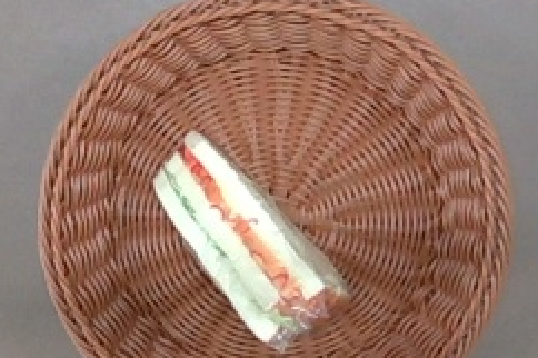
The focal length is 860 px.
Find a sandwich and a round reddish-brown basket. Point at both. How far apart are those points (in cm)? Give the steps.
Sandwich: pixel (247, 241), depth ≈ 49.2 cm
Round reddish-brown basket: pixel (396, 143), depth ≈ 56.6 cm
Offset across the image ≈ 11.5 cm
Depth offset = 56.6 − 49.2 = 7.4 cm
Distance = √(offset across the image² + depth offset²) = √(11.5² + 7.4²) = 13.7 cm
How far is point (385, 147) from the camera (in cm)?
56.7
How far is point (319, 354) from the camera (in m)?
0.59
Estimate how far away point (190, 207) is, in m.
0.52
